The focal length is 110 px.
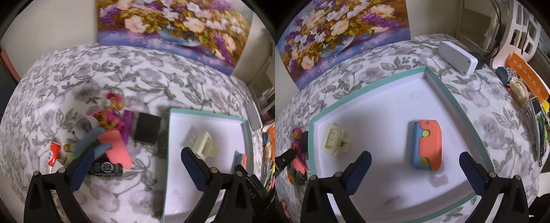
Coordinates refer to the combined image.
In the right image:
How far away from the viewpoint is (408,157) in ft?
0.49

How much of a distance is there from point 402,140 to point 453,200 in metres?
0.13

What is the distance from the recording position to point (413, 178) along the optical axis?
0.14 metres

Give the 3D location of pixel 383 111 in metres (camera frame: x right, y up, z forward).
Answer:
(-0.055, 0.016, 0.183)

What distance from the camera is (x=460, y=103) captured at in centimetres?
18.5

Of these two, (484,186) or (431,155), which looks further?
(431,155)

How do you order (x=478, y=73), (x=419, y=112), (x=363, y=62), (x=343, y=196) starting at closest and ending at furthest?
(x=343, y=196)
(x=419, y=112)
(x=478, y=73)
(x=363, y=62)

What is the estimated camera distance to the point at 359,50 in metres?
0.29

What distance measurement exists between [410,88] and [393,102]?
45mm

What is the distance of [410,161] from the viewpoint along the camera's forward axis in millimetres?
132

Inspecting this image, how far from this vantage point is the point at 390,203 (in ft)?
0.39

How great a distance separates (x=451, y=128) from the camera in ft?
0.54

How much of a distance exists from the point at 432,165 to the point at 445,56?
26.1 cm

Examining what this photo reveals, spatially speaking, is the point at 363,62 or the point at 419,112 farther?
the point at 363,62

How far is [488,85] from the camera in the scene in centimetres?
20.5

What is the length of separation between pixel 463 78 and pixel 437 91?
8.7cm

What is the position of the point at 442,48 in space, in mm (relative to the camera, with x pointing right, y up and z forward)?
(75, 196, 229)
